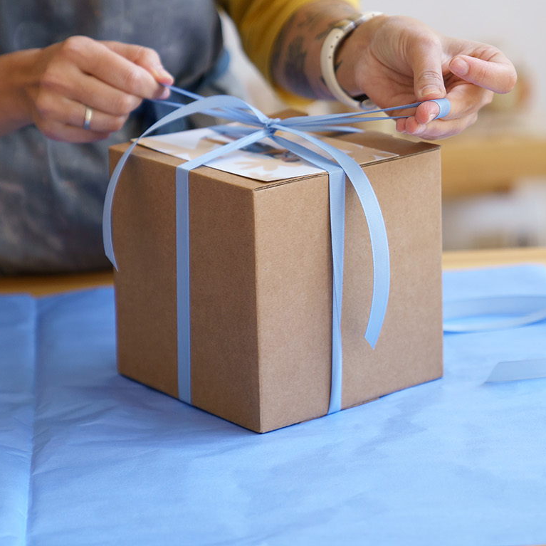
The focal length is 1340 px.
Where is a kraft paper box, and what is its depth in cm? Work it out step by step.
Pixel: (275, 285)
Endpoints: (117, 285), (437, 285)
Span in the image = 437 − 117 = 320 px
Real span ≈ 18.5 cm
Depth = focal length × real span ÷ span in the image = 1340 × 18.5 ÷ 320 = 77.5 cm
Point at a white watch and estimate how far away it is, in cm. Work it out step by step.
Pixel: (332, 59)
Endpoints: (341, 101), (343, 20)
Span in the image = √((343 − 341)² + (101 − 20)²) = 81 px
Real span ≈ 5.6 cm
Depth = focal length × real span ÷ span in the image = 1340 × 5.6 ÷ 81 = 92.6 cm
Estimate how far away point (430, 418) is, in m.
0.77
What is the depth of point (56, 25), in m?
0.98
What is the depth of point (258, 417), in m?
0.76
